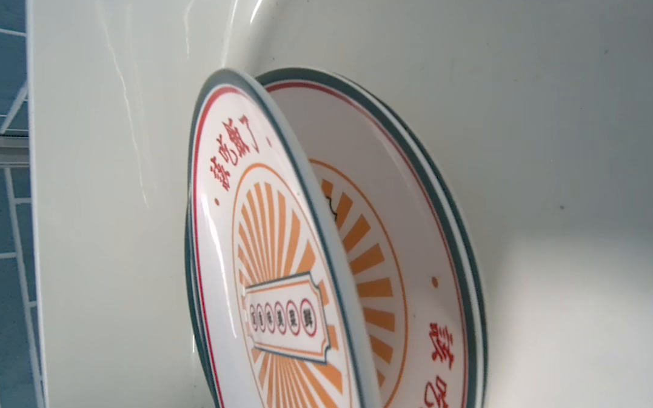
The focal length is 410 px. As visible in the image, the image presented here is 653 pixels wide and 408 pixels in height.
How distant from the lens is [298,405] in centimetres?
15.2

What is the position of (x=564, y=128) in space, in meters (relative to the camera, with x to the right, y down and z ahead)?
(0.063, -0.018, 0.101)

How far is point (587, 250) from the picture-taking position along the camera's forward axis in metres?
0.100

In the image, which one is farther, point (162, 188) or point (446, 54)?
point (162, 188)

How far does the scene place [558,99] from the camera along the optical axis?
102 millimetres

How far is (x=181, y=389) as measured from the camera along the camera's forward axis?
0.834 feet

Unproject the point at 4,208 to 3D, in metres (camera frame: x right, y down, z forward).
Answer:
(-0.404, 0.008, 0.578)

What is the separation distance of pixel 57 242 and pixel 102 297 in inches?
1.36

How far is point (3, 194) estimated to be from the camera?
58.0cm

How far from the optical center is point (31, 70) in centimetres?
17.1

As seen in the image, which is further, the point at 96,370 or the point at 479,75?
the point at 96,370

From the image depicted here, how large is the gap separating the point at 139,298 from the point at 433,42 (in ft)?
0.634

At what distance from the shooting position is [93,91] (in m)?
0.181

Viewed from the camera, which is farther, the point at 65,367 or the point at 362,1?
the point at 65,367

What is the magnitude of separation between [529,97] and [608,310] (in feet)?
0.186

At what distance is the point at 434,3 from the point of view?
0.124 m

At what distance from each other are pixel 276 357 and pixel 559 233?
115 mm

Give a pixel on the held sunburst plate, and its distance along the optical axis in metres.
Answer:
[282,321], 0.157 metres

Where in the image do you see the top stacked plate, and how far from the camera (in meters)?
(419, 290), 0.126 meters
